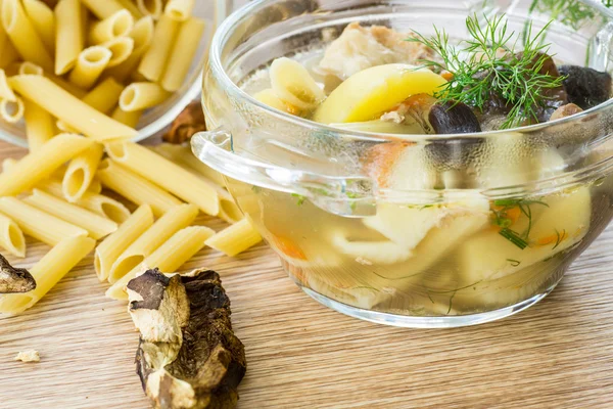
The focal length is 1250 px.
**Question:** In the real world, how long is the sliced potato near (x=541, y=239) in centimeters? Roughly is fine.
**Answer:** 4 centimetres, roughly.

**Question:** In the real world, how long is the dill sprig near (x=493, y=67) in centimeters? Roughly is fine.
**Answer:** 5 centimetres, roughly.

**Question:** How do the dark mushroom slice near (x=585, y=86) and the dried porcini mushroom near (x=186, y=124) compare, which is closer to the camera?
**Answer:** The nearer one is the dark mushroom slice.

